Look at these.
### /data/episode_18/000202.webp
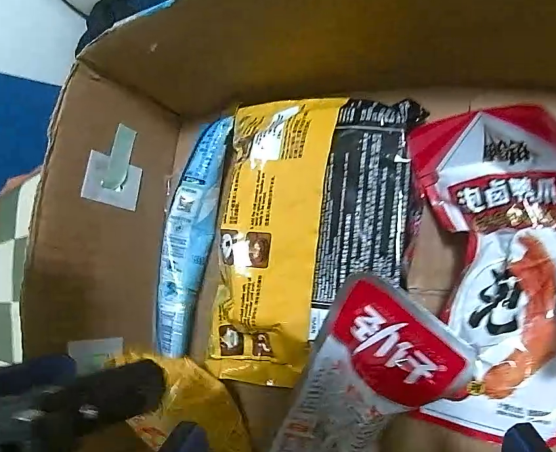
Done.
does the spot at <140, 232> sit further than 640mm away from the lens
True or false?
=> false
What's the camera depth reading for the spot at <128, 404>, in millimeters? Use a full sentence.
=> The spot at <128, 404> is at a depth of 123mm.
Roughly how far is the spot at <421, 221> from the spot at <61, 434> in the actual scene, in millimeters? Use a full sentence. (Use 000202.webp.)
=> As the crow flies, the spot at <421, 221> to the spot at <61, 434> is 186mm.
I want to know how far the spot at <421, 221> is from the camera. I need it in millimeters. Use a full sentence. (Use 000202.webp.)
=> The spot at <421, 221> lies at roughly 203mm from the camera.
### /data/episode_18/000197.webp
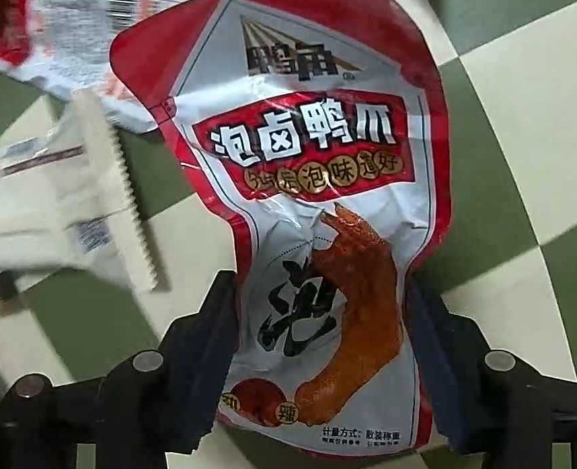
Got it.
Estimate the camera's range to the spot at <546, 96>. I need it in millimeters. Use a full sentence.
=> The spot at <546, 96> has a depth from the camera of 115mm.
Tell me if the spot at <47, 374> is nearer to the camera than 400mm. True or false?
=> true
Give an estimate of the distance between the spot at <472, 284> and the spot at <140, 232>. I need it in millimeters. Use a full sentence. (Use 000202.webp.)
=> The distance from the spot at <472, 284> to the spot at <140, 232> is 209mm.
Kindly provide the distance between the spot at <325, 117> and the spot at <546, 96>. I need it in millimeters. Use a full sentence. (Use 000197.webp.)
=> In the real scene, the spot at <325, 117> and the spot at <546, 96> are separated by 79mm, point to point.
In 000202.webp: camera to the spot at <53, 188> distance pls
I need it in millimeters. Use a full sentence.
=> The distance from the camera to the spot at <53, 188> is 212mm.
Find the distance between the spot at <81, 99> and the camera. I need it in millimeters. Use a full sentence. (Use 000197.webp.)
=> The distance from the camera to the spot at <81, 99> comes out to 151mm.
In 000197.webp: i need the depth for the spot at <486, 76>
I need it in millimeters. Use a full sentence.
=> The distance from the camera to the spot at <486, 76> comes out to 119mm.
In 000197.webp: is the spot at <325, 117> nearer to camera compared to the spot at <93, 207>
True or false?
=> true
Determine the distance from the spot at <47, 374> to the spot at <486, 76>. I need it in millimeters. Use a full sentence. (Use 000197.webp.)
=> A straight line from the spot at <47, 374> to the spot at <486, 76> would be 264mm long.
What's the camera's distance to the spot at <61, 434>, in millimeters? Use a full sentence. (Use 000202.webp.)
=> The photo places the spot at <61, 434> at a depth of 84mm.
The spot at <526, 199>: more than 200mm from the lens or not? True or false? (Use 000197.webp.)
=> false
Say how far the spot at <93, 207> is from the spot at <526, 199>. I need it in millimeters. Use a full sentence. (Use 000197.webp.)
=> distance from the spot at <93, 207> to the spot at <526, 199> is roughly 170mm
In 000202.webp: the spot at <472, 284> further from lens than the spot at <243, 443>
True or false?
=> false
